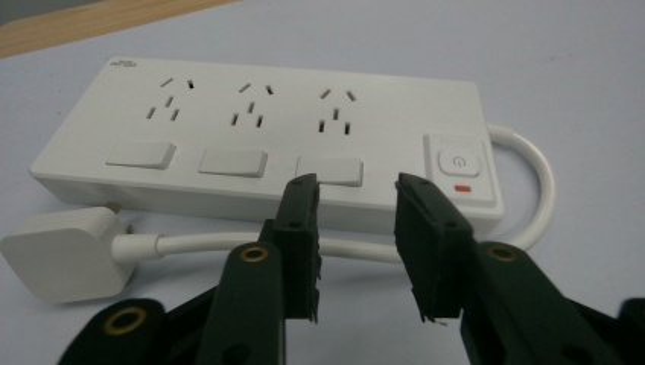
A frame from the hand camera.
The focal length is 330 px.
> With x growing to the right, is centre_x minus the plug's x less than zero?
No.
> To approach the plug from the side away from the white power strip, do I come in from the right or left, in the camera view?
Left.
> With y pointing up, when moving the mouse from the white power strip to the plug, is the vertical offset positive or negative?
Negative.
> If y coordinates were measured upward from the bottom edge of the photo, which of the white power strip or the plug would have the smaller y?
The plug.
